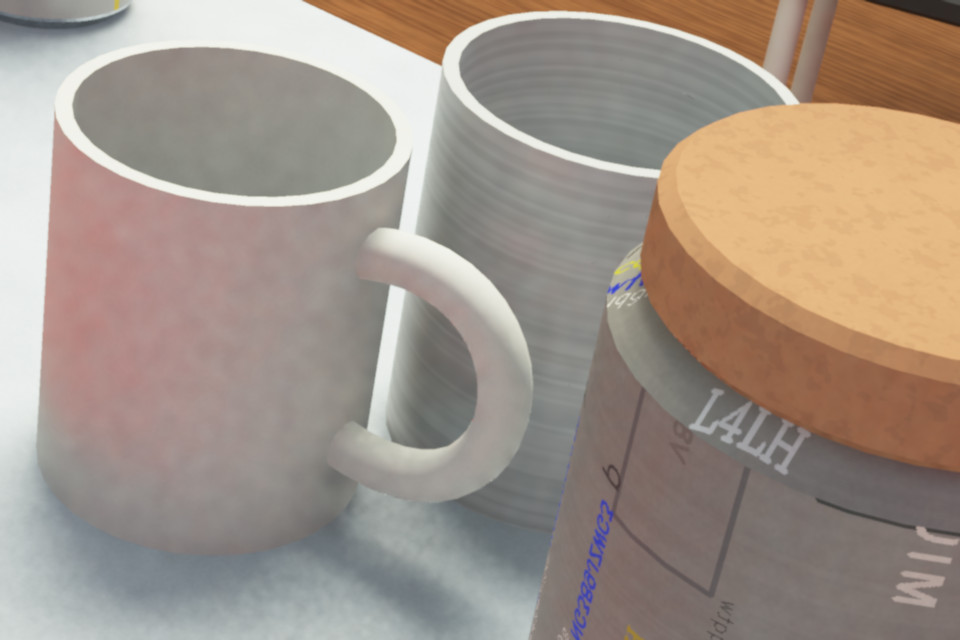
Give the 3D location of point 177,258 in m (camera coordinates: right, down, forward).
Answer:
(-0.052, -0.011, 0.346)

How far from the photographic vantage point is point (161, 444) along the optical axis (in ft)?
1.204

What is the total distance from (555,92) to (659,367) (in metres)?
0.187

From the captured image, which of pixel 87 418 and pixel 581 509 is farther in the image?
pixel 87 418

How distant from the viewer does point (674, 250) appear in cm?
24.4

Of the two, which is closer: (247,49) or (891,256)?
(891,256)

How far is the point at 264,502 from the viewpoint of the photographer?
1.239ft

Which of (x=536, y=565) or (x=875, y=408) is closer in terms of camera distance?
(x=875, y=408)

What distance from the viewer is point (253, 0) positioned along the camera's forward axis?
0.604 m

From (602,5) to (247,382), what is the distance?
105.74 inches

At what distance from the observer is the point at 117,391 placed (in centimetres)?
36.4

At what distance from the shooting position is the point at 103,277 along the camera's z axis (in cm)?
35.5

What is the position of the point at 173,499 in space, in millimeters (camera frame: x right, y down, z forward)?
(-57, 34, 373)

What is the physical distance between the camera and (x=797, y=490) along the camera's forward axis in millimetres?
234

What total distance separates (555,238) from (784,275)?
13.6 cm

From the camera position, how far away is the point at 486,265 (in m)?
0.380

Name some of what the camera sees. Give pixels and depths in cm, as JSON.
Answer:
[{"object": "mug", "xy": [243, 302], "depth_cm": 35.1}]

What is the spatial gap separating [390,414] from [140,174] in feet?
0.326
